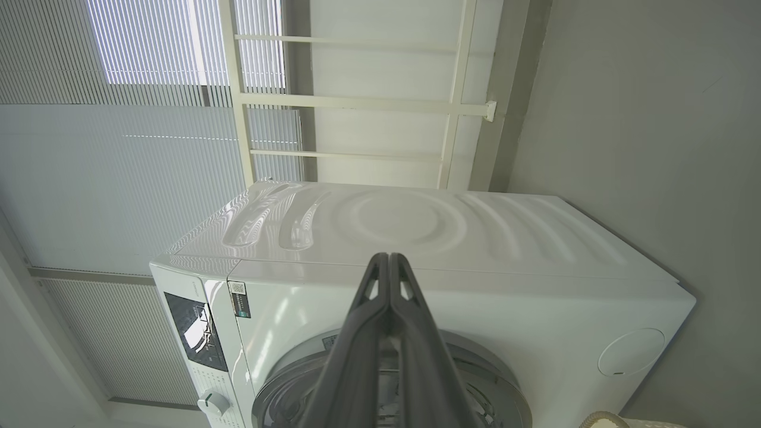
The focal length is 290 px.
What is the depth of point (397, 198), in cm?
62.7
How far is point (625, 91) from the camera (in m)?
0.52
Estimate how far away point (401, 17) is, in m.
0.97
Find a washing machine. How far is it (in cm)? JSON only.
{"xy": [559, 311], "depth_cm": 37.9}
